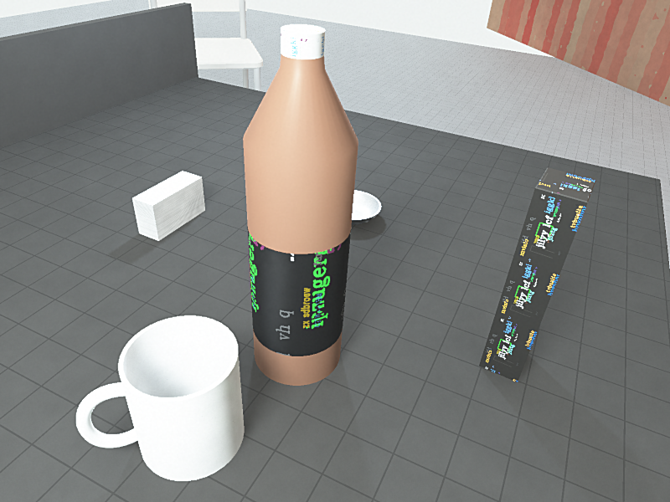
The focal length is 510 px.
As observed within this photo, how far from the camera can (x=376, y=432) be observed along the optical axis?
1.468 feet

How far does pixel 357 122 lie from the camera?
106.5 centimetres

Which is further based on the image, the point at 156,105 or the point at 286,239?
the point at 156,105

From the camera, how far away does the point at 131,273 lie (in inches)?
24.07

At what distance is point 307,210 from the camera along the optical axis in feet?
1.229

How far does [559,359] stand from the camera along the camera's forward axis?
532 mm

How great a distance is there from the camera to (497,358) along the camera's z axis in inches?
19.71

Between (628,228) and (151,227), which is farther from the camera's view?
(628,228)

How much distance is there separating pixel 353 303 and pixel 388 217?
0.679 feet

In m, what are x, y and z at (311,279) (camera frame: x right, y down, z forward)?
(-0.019, 0.023, 0.413)

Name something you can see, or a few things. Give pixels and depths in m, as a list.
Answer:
- bottle [299,213]: 0.375 m
- box [535,269]: 0.434 m
- mug [181,422]: 0.360 m
- block [169,205]: 0.667 m

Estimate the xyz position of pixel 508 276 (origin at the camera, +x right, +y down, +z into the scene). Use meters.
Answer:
(0.155, 0.023, 0.451)

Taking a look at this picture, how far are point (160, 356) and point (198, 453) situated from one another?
87 mm

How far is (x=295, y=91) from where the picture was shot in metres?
0.346

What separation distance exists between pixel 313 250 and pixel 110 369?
24.8 centimetres

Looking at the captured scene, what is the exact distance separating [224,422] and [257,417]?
70mm

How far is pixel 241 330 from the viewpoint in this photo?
54.1cm

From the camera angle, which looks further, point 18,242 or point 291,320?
point 18,242
